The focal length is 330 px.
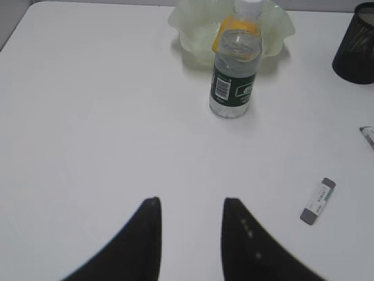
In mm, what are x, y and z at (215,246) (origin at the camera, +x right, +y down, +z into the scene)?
(30, 113, 356)

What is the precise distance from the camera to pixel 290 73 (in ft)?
1.81

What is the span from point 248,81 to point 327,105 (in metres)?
0.15

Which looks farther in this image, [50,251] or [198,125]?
[198,125]

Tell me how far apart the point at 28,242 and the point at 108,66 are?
0.993 ft

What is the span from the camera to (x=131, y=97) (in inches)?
19.59

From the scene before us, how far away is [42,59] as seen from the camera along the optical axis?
54.6 centimetres

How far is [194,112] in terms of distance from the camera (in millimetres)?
483

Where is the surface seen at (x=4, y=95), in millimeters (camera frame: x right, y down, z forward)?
(-270, -66, 489)

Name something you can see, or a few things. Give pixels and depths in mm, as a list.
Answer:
- bottle [237, 58]: 403 mm

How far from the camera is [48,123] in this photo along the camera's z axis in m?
0.46

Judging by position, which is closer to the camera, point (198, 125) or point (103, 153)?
point (103, 153)

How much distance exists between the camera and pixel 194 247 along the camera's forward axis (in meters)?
0.35

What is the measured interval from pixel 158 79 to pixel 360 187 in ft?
1.06

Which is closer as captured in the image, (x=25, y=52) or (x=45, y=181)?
(x=45, y=181)

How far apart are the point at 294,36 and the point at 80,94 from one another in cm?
40.7

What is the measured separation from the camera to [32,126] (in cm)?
45.2

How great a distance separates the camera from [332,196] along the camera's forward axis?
403 millimetres
